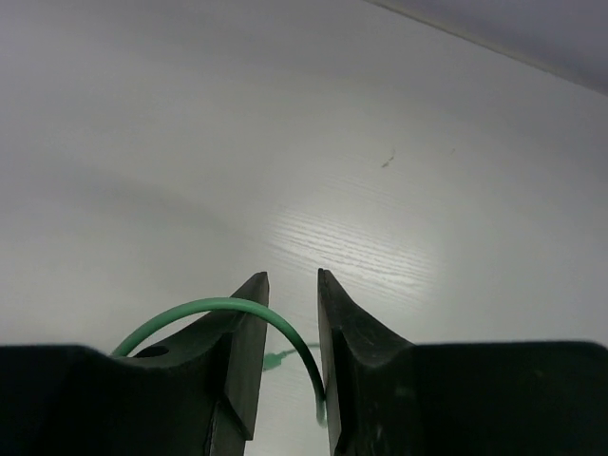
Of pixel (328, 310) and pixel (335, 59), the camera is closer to pixel (328, 310).
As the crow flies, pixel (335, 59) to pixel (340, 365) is 41.7 centimeters.
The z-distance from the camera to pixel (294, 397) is 34.5 centimeters.
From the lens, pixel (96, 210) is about 35.1 centimeters away.
